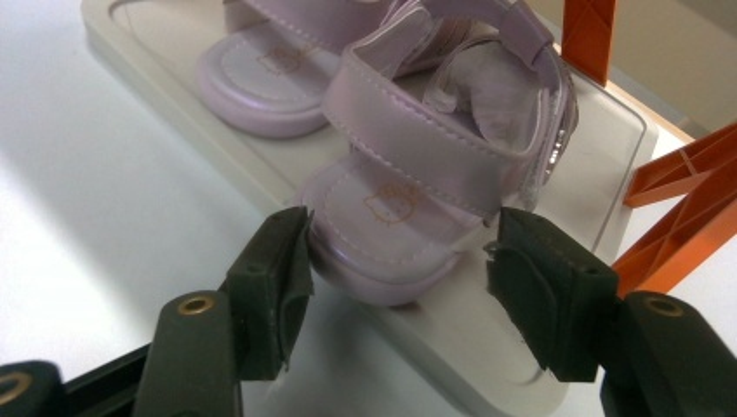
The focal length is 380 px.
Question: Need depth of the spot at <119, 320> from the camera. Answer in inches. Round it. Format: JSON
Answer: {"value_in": 4}

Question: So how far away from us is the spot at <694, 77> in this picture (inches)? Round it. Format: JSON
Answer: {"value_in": 50}

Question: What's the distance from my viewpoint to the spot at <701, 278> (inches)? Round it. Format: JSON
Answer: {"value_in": 8}

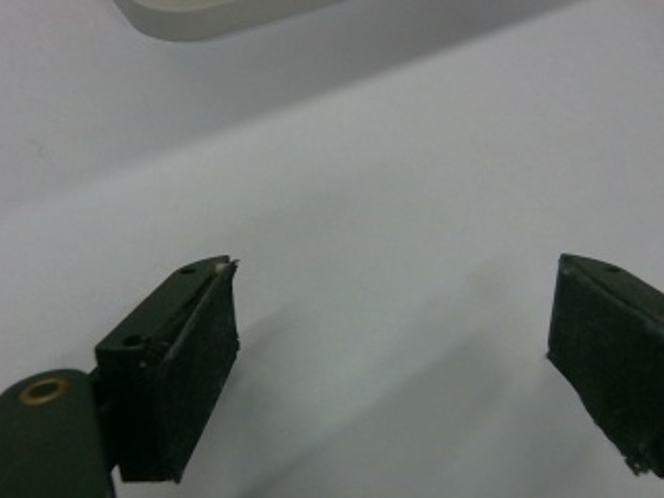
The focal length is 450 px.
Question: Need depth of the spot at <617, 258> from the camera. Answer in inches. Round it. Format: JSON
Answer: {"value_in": 5}

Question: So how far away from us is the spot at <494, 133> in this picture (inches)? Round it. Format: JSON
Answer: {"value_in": 6}

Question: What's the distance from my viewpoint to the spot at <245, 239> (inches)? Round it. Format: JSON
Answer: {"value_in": 5}

